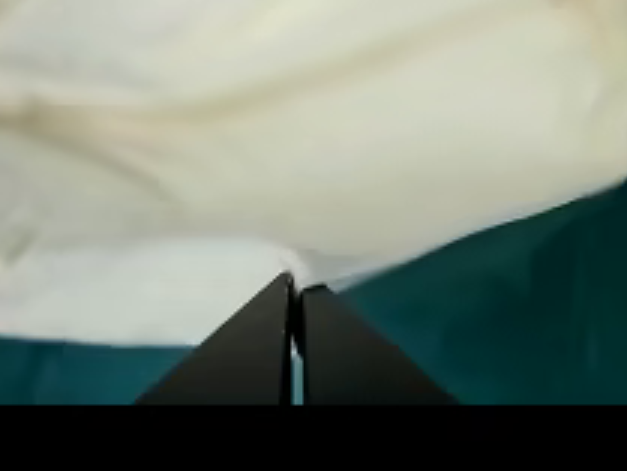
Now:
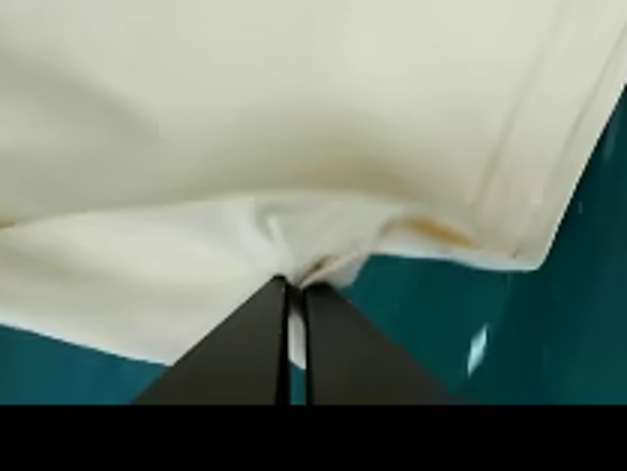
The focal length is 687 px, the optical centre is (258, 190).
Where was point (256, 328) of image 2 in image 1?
on the gripper
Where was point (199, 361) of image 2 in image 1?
on the gripper
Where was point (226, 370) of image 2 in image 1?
on the gripper
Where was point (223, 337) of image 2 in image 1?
on the gripper
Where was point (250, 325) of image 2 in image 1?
on the gripper
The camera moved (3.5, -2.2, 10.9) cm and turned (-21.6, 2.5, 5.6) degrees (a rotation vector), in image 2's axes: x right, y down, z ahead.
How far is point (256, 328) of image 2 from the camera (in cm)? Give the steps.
Match in image 1: it moves with the camera, so can't triangulate
Depth by eye ≈ 13.4 cm
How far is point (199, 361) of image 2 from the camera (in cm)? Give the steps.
Match in image 1: it moves with the camera, so can't triangulate
Depth by eye ≈ 11.8 cm
